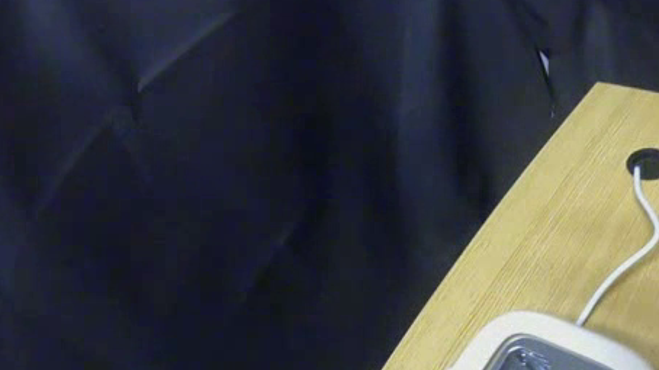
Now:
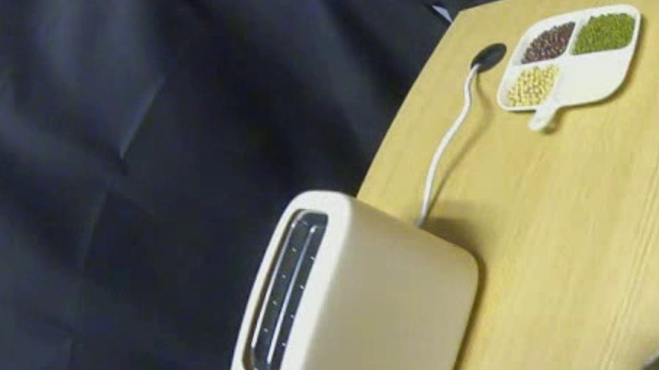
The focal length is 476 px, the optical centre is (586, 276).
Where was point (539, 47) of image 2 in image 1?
out of view
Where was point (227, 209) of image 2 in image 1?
[235, 208]
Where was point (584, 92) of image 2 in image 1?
out of view
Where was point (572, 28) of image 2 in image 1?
out of view
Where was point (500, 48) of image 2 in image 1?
out of view
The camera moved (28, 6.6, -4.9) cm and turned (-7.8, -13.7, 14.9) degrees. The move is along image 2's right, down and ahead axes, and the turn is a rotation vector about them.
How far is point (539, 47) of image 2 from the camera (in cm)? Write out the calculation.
Match in image 1: out of view, so can't triangulate
Depth by eye: about 49.1 cm
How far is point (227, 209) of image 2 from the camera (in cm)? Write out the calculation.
Match in image 1: (235, 208)
Lens distortion: too large to triangulate
Depth by eye: about 70.1 cm
